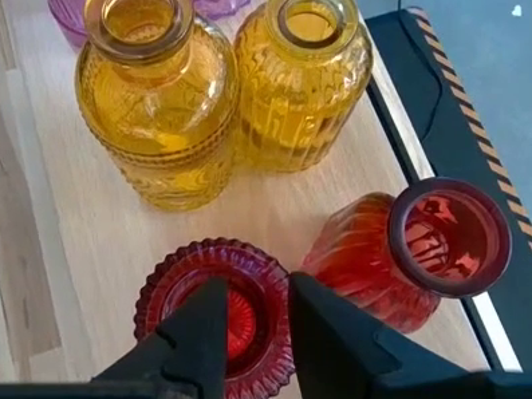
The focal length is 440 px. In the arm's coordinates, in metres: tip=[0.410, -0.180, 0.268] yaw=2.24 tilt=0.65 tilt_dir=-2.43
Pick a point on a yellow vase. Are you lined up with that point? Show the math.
Yellow vase: pixel (156, 64)
Going straight down, the gripper lands at: (238, 333)
Offset right in the picture ~ -0.030 m
Offset up in the picture ~ 0.071 m
Picture right, in the arm's axes = (cos(yaw), sin(yaw)) = (cos(2.24), sin(2.24)) = (-0.620, 0.784)
Picture up, in the arm's axes = (-sin(yaw), cos(yaw)) = (-0.784, -0.620)
Move = offset right * picture right + offset up * picture up = -0.030 * (-0.620, 0.784) + 0.071 * (-0.784, -0.620) = (-0.037, -0.068) m
New position = tip + move = (0.410, -0.180) + (-0.037, -0.068) = (0.373, -0.248) m
Length of the move = sqrt((-0.037)**2 + (-0.068)**2) = 0.077 m
Lined up (within 0.02 m)? 0.077 >= 0.02, so no
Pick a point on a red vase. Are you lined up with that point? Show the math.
Red vase: pixel (412, 249)
Going straight down, the gripper lands at: (238, 333)
Offset right in the picture ~ 0.049 m
Offset up in the picture ~ 0.016 m
Picture right, in the arm's axes = (cos(yaw), sin(yaw)) = (cos(2.24), sin(2.24)) = (-0.620, 0.784)
Picture up, in the arm's axes = (-sin(yaw), cos(yaw)) = (-0.784, -0.620)
Move = offset right * picture right + offset up * picture up = 0.049 * (-0.620, 0.784) + 0.016 * (-0.784, -0.620) = (-0.043, 0.028) m
New position = tip + move = (0.410, -0.180) + (-0.043, 0.028) = (0.367, -0.152) m
Length of the move = sqrt((-0.043)**2 + 0.028**2) = 0.051 m
Lined up (within 0.02 m)? 0.051 >= 0.02, so no
